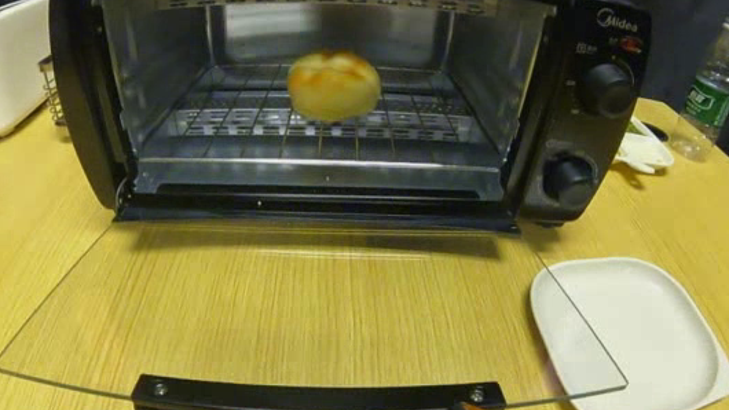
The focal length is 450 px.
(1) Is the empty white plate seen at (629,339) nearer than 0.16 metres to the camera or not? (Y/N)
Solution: N
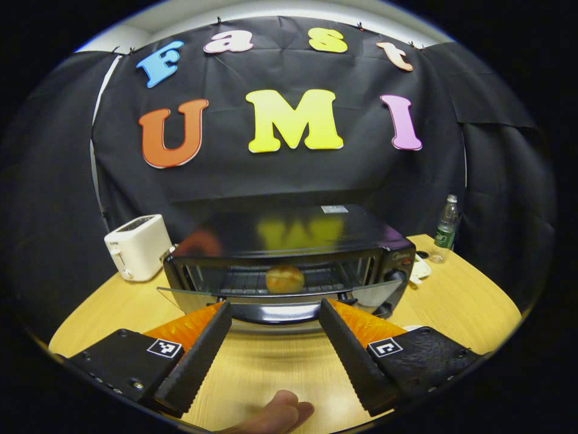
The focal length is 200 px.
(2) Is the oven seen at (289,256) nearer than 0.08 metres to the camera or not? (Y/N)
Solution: N
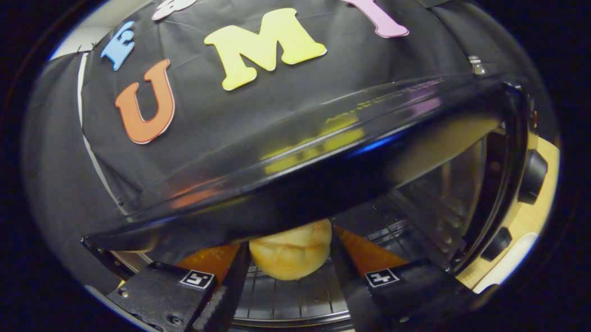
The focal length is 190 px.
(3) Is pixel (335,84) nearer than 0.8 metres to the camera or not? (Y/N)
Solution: Y
